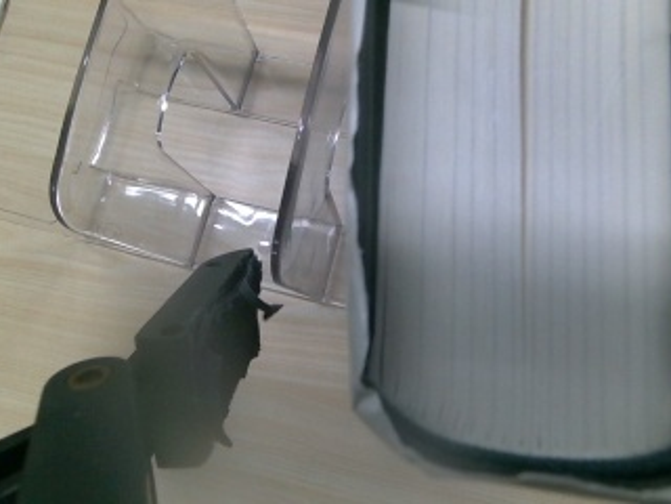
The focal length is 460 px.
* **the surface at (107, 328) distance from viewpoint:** 28.0 centimetres
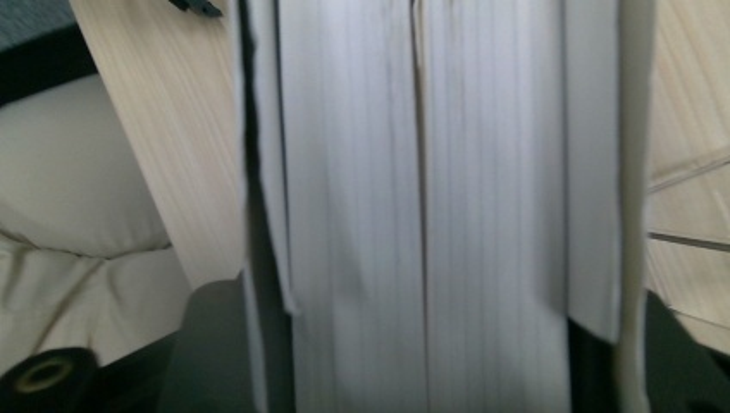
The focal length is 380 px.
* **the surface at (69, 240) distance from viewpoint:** 35.0 centimetres
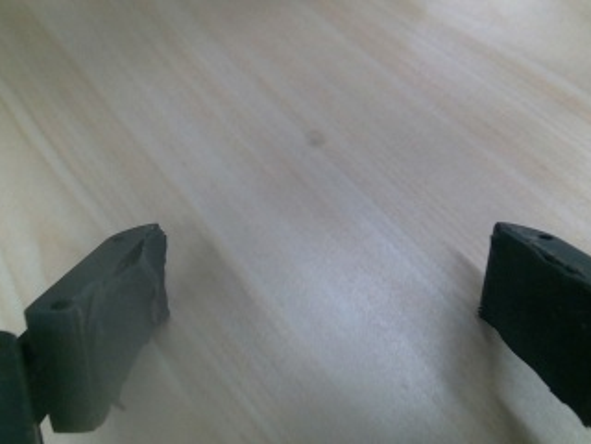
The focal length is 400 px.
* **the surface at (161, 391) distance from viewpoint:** 9.2 centimetres
